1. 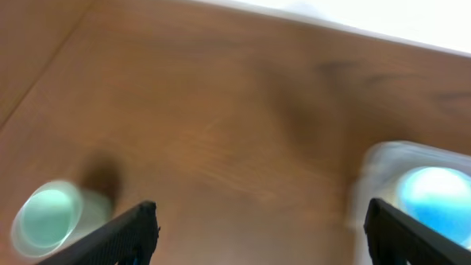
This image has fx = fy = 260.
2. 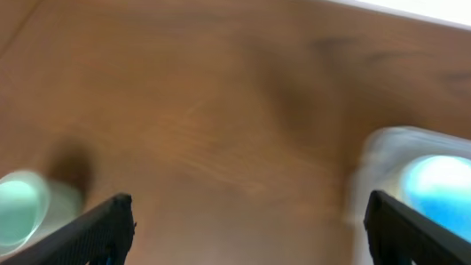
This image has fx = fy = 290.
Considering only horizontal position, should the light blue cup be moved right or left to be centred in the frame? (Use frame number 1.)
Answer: left
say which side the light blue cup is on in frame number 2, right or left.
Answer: right
